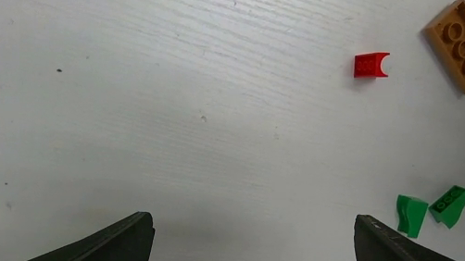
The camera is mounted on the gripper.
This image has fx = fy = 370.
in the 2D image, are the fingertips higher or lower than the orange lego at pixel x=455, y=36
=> lower
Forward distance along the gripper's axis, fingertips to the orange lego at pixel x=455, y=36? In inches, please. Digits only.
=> 6.9
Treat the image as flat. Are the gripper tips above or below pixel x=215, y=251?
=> above
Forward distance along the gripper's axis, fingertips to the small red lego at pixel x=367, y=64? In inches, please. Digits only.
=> 5.5
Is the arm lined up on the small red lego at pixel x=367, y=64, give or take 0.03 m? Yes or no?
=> no
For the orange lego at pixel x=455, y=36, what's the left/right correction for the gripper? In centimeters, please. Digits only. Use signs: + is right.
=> 14.8
